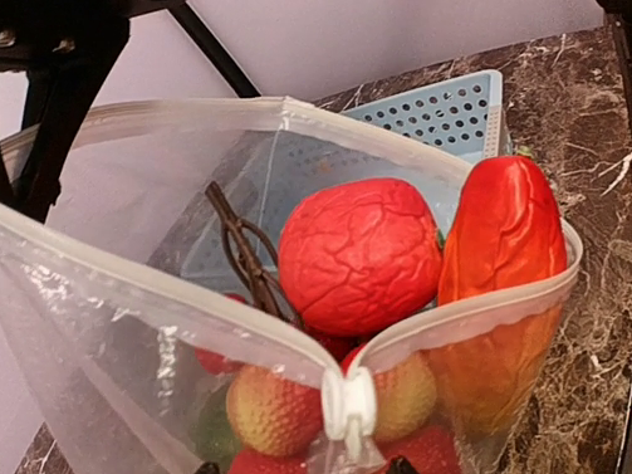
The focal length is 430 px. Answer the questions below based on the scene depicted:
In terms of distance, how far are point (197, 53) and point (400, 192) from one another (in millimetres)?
841

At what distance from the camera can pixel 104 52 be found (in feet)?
0.38

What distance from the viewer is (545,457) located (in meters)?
0.20

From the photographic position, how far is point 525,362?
0.13 metres

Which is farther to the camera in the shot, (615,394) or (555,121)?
(555,121)

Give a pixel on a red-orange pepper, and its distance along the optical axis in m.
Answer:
(506, 250), 0.123 m

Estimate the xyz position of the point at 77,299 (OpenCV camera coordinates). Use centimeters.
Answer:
(-5.7, 1.5, 9.1)

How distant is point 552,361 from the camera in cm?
23.3

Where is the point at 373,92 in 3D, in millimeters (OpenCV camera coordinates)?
(93, -229, 656)

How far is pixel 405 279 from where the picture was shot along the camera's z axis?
147 millimetres

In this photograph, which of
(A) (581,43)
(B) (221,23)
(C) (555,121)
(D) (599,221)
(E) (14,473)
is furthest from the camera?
(B) (221,23)

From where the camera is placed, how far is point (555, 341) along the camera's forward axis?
0.24m

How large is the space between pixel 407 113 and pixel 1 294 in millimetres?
385

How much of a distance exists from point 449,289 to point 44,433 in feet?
2.17

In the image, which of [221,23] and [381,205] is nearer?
[381,205]

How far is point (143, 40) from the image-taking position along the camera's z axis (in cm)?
75.7

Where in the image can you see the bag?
[93,363]

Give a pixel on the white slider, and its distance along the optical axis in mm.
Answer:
[349, 406], 85 mm

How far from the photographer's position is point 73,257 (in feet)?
0.28

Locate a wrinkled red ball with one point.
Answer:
(358, 253)
